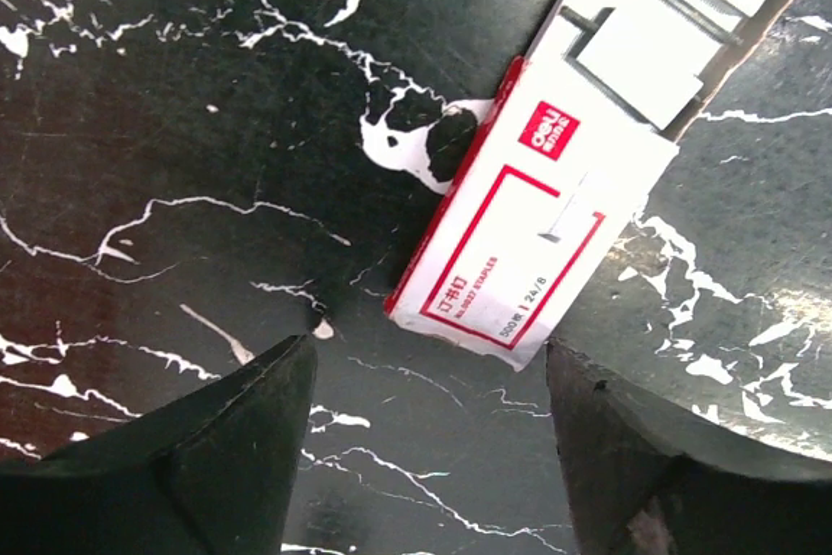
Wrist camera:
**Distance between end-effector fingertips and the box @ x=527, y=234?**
4.2 centimeters

